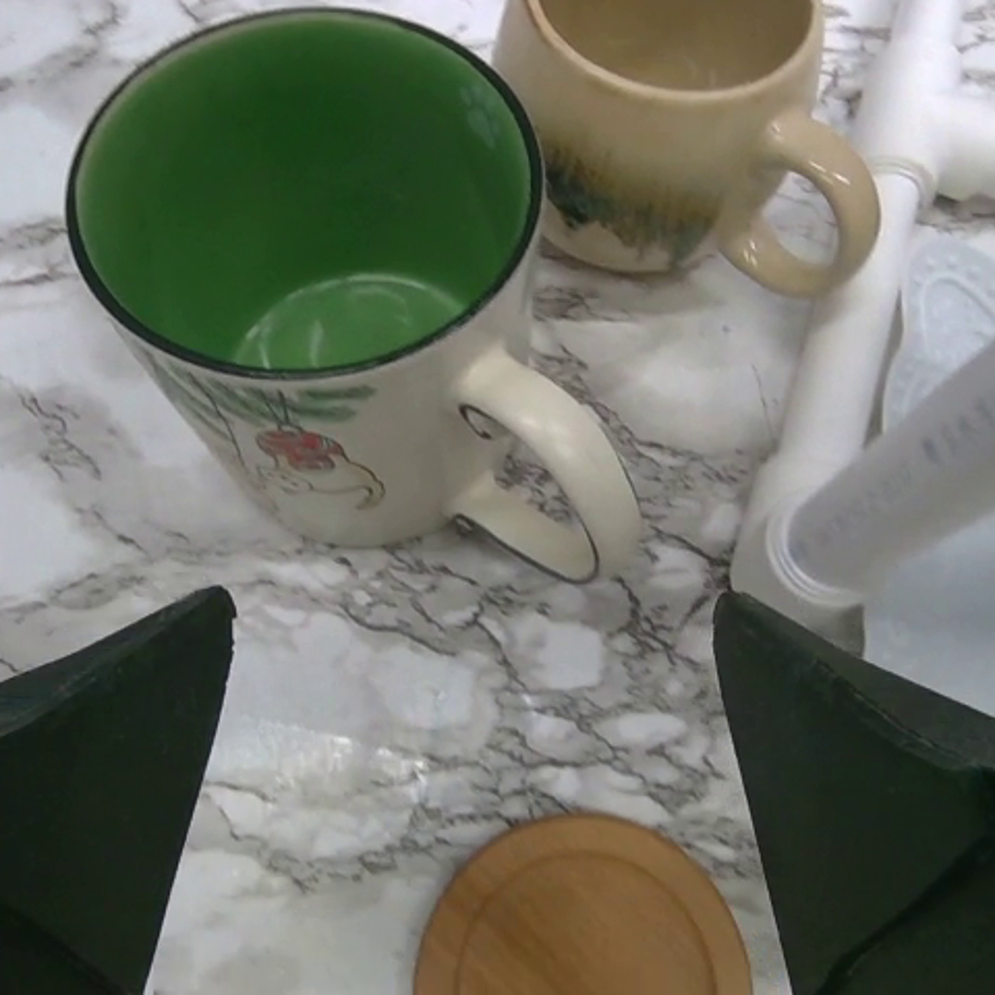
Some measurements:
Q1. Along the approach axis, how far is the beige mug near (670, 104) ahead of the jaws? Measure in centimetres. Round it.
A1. 14

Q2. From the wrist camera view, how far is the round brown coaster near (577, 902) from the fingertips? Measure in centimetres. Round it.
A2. 12

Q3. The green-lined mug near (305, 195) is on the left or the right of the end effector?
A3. left

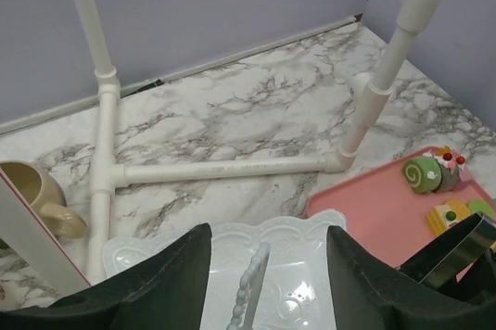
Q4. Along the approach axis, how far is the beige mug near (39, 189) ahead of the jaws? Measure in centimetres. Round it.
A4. 20

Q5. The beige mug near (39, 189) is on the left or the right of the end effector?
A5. left

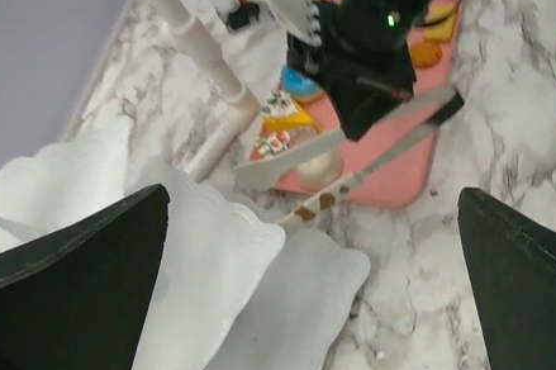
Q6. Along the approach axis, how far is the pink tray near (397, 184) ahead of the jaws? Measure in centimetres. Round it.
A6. 23

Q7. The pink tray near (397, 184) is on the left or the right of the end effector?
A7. right

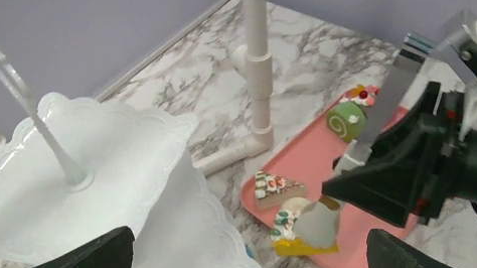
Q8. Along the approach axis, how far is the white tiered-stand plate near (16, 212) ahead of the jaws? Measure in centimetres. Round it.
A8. 8

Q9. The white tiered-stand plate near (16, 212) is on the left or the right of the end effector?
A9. left

